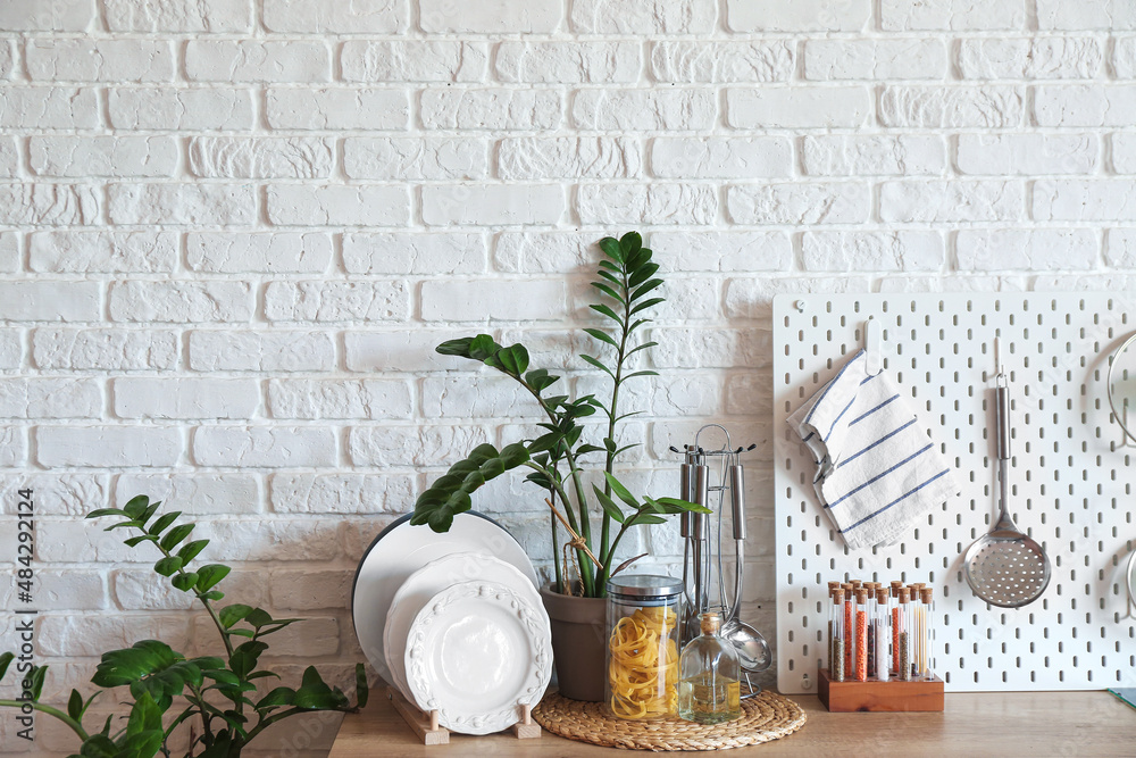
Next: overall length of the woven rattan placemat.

Approximately 1.1 feet

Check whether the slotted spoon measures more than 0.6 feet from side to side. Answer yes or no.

No

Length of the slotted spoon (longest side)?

Approximately 1.2 feet

